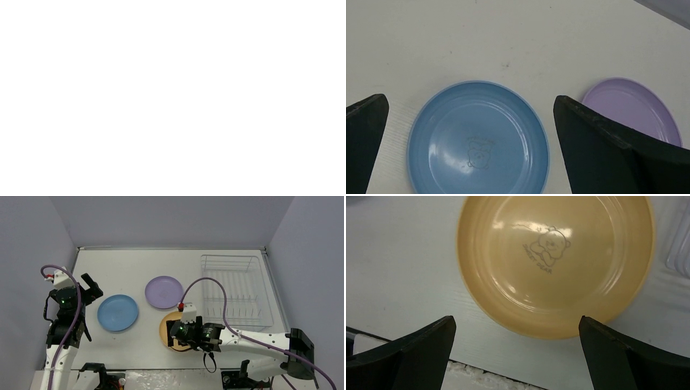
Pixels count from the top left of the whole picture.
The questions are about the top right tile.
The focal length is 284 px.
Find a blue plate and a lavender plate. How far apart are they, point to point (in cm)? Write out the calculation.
Blue plate: at (479, 156), depth ≈ 39.5 cm
Lavender plate: at (633, 106), depth ≈ 49.8 cm
Offset across the image ≈ 27.7 cm
Depth offset = 49.8 - 39.5 = 10.3 cm
Straight-line distance = √(offset across the image² + depth offset²) = √(27.7² + 10.3²) = 29.6 cm
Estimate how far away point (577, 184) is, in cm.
11.4
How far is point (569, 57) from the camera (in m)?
0.508
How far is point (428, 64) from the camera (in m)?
0.435
